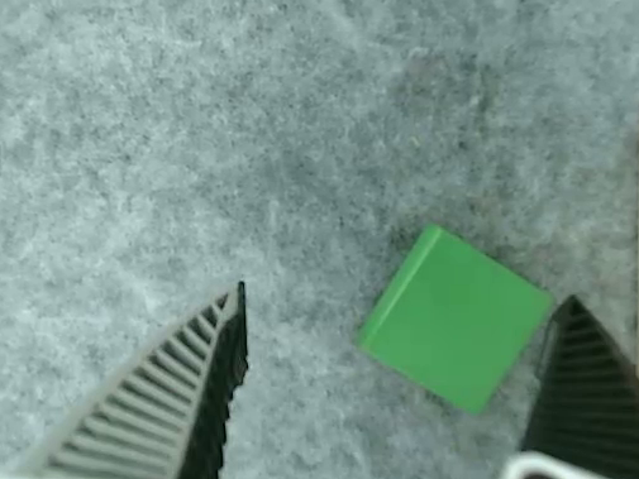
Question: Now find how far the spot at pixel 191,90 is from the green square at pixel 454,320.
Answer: 78 millimetres

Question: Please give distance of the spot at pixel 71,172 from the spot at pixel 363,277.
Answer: approx 71 millimetres

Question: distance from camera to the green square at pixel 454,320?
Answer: It's roughly 133 millimetres from the lens.

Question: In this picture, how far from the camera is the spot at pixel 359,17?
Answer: It's 126 millimetres away.

